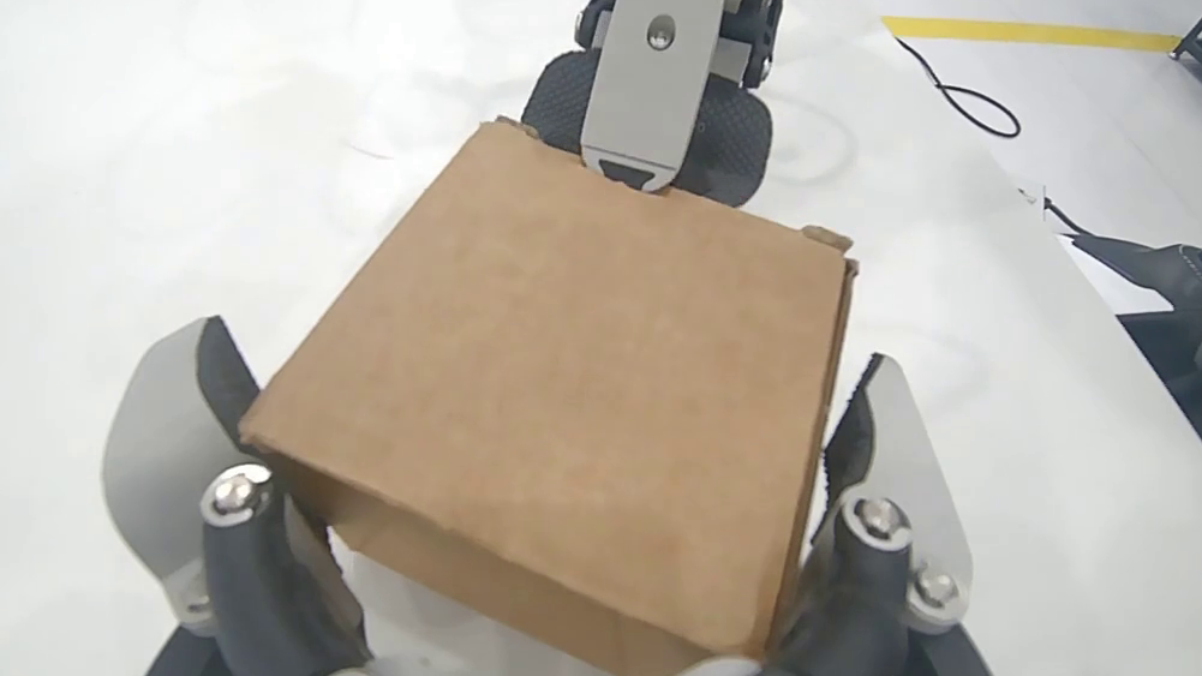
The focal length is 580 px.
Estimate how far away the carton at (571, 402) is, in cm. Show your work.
Actual size ≈ 8.2 cm
Edges: (322, 316), (814, 487)
Apparent size = √((814 − 322)² + (487 − 316)²) = 521 px
Depth = focal length × actual size ÷ apparent size = 580 × 8.2 ÷ 521 = 9.1 cm
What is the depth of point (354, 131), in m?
0.239
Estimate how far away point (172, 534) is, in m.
0.076
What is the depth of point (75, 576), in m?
0.138
